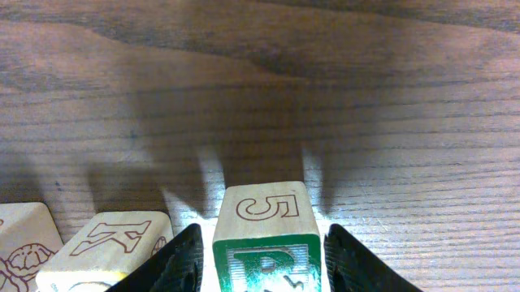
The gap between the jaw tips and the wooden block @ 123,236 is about 0.05 metres.
